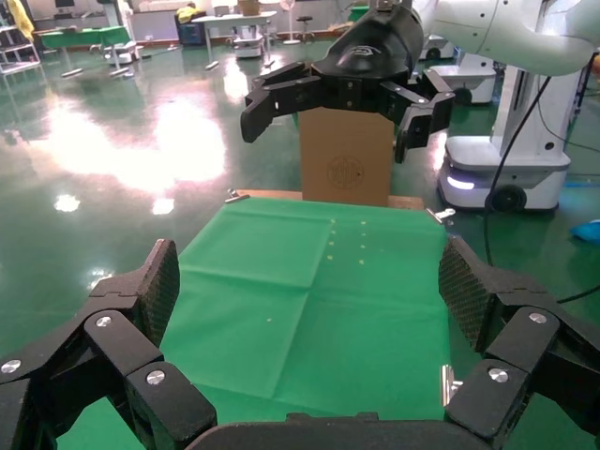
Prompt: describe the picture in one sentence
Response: A wrist camera view past two black gripper fingers shows a table covered with a green cloth, a brown cardboard box at its far end, another robot arm's gripper above, and a shiny green floor with white robots and tables behind.

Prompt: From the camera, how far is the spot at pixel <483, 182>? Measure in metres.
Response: approximately 2.41 m

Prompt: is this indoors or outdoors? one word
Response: Indoors

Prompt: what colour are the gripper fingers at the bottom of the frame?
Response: The gripper fingers are black.

